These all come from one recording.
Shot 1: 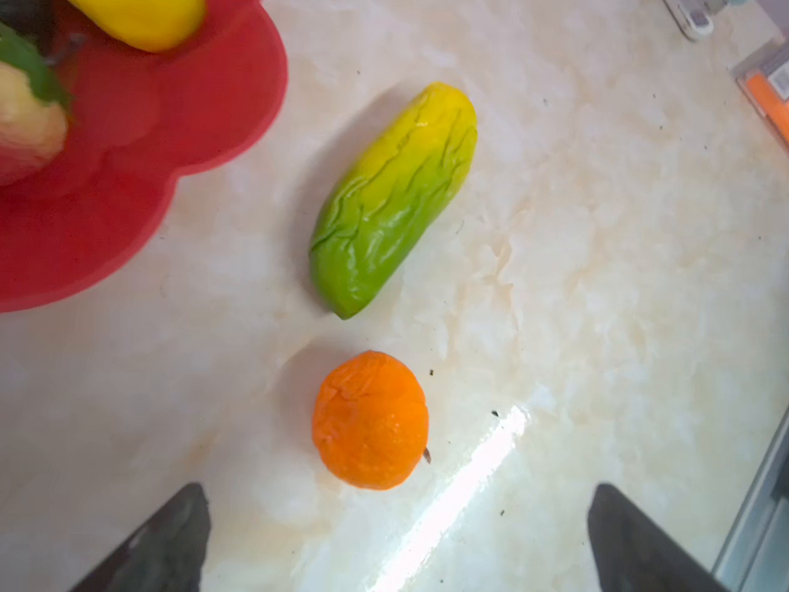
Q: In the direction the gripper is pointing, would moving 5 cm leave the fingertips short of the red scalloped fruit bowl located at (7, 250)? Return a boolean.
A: true
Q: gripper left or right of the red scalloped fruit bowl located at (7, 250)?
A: right
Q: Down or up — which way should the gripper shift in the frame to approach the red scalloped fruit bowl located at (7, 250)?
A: up
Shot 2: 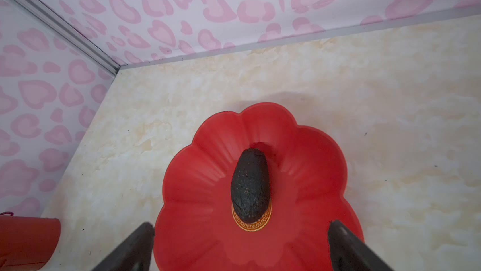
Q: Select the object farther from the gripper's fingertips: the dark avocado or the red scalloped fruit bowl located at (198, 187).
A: the red scalloped fruit bowl
